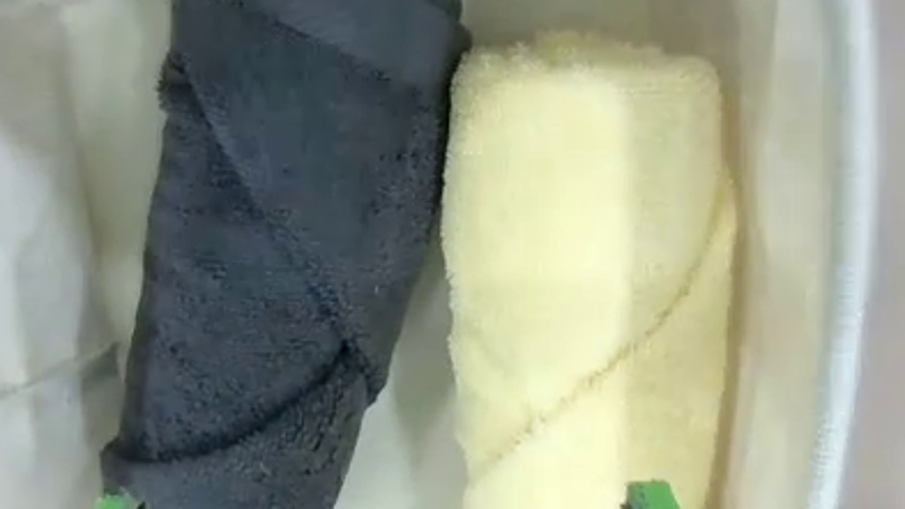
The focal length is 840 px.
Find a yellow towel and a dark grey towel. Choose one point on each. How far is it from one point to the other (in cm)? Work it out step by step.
Yellow towel: at (595, 358), depth ≈ 20.9 cm
Dark grey towel: at (284, 242), depth ≈ 21.9 cm
Offset across the image ≈ 8.6 cm
Depth offset = 21.9 − 20.9 = 1.0 cm
Distance = √(offset across the image² + depth offset²) = √(8.6² + 1.0²) = 8.7 cm
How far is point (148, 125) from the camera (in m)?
0.274
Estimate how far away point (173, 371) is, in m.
0.231
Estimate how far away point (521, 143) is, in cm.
20.2
